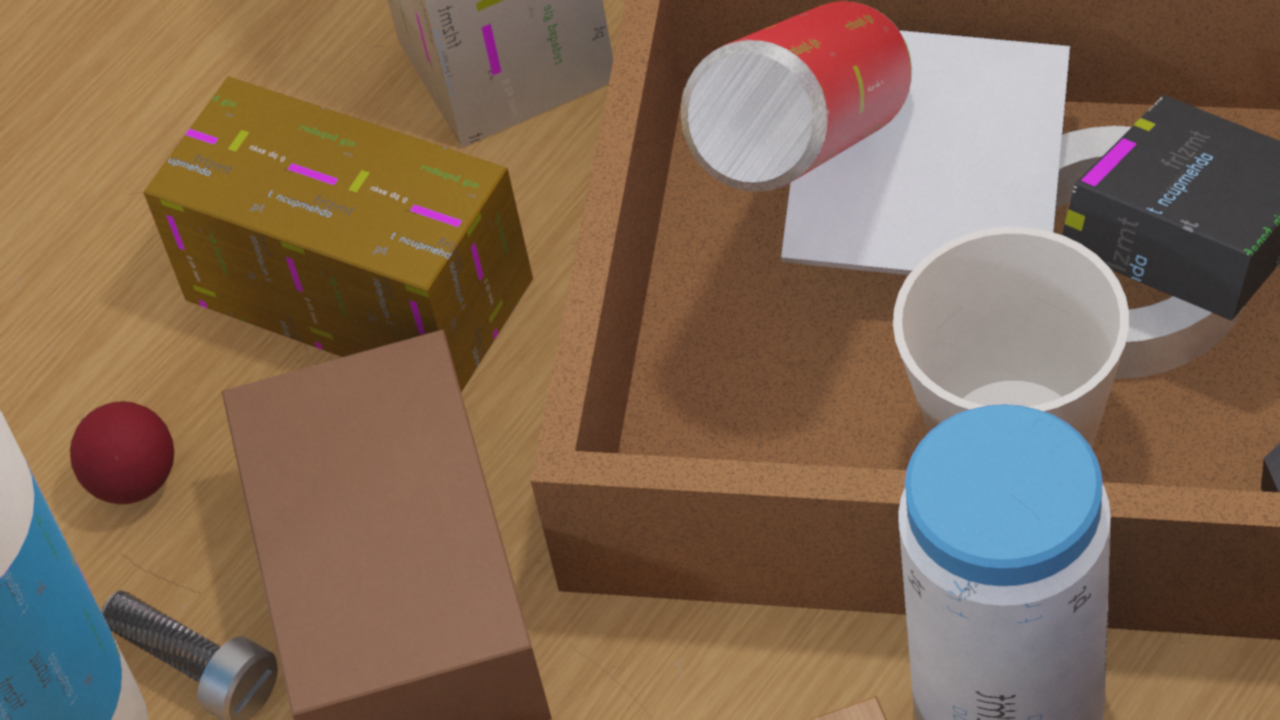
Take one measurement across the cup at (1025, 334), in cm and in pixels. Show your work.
Physical span ≈ 8.2 cm
Opposite edges: (894, 321), (1124, 344)
Apparent span = √((1124 − 894)² + (344 − 321)²) = 231 px
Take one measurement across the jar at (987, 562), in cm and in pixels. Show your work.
Physical span ≈ 6.6 cm
Opposite edges: (902, 562), (1108, 562)
Apparent span = 1108 − 902 = 206 px
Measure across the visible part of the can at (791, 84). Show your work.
Physical span ≈ 5.1 cm
Opposite edges: (764, 29), (829, 159)
Apparent span = √((829 − 764)² + (159 − 29)²) = 145 px
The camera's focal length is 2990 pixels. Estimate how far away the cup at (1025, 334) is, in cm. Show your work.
Distance = focal length × physical span ÷ apparent span = 2990 × 8.2 ÷ 231 = 106.1 cm
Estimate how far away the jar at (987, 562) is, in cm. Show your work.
Distance = focal length × physical span ÷ apparent span = 2990 × 6.6 ÷ 206 = 95.8 cm
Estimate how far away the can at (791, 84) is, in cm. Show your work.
Distance = focal length × physical span ÷ apparent span = 2990 × 5.1 ÷ 145 = 105.2 cm
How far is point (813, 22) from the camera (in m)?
1.090
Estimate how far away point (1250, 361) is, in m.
1.141
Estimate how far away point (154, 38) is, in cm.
130.9
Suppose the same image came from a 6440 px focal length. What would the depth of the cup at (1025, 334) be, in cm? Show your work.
Distance = focal length × physical span ÷ apparent span = 6440 × 8.2 ÷ 231 = 228.6 cm
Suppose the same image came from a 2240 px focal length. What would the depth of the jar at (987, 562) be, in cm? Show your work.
Distance = focal length × physical span ÷ apparent span = 2240 × 6.6 ÷ 206 = 71.8 cm
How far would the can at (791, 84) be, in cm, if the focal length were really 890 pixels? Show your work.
Distance = focal length × physical span ÷ apparent span = 890 × 5.1 ÷ 145 = 31.3 cm
